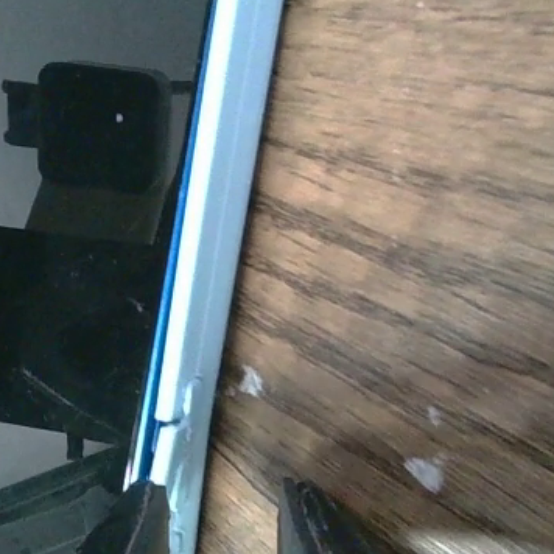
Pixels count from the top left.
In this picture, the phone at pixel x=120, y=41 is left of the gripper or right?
left

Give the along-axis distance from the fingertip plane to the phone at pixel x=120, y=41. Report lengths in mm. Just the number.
38

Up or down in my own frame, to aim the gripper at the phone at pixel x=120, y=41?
up

